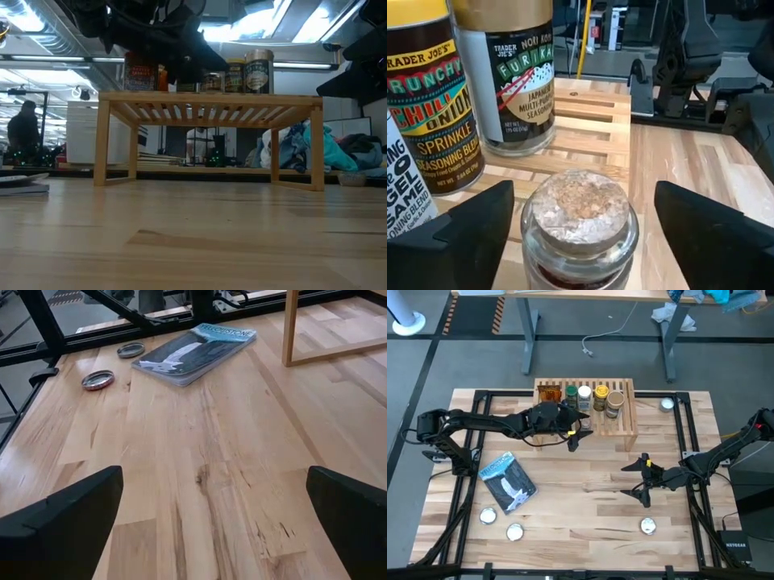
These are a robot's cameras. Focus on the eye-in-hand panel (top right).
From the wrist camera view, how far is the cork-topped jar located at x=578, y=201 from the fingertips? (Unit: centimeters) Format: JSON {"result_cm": 2.5}
